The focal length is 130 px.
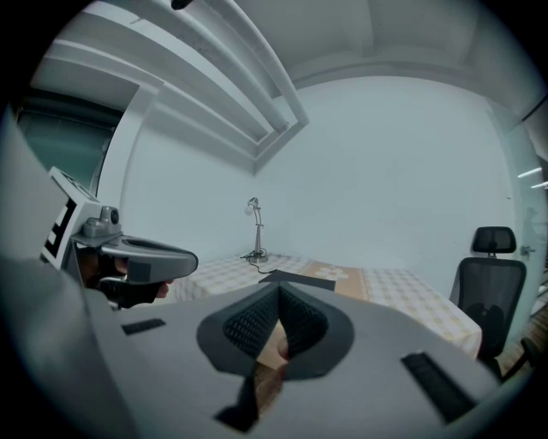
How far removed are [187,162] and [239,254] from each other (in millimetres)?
751

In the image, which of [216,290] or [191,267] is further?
[216,290]

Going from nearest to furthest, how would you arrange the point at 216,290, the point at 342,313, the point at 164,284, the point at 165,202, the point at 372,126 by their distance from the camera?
the point at 342,313 → the point at 164,284 → the point at 216,290 → the point at 165,202 → the point at 372,126

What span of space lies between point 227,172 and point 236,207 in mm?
286

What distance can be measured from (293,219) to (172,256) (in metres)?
0.883

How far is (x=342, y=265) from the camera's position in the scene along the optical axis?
765 millimetres

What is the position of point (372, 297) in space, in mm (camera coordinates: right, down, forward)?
(358, 297, 373)

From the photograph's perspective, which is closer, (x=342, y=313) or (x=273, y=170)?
(x=342, y=313)

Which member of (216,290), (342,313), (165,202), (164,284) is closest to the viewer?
(342,313)

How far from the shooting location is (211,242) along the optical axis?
809 millimetres

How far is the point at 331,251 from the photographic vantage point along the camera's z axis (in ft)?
2.651

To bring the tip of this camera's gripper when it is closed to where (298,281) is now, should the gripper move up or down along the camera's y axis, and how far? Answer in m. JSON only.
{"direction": "down", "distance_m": 0.135}

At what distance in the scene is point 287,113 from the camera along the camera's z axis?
104.6 cm

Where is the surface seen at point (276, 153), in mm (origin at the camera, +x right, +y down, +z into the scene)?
(-13, -570, 1073)

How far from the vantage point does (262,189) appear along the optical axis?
1120 millimetres

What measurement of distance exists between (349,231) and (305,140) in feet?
2.579

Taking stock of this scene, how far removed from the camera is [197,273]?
538mm

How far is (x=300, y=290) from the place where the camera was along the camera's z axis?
3.37 inches

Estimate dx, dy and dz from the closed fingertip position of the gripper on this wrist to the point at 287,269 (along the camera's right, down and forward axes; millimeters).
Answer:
(62, 241, 598)

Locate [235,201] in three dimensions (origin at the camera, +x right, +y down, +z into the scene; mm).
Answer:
(-340, -129, 993)

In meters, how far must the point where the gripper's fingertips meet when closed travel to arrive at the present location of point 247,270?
0.619

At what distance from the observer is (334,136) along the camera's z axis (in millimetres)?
833

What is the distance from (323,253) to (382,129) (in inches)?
39.22

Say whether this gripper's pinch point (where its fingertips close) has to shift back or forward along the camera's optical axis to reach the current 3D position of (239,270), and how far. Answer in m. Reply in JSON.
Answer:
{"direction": "forward", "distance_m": 0.542}

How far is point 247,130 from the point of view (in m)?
1.059

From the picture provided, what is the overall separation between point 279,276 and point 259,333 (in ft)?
1.118

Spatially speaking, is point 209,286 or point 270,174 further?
point 270,174
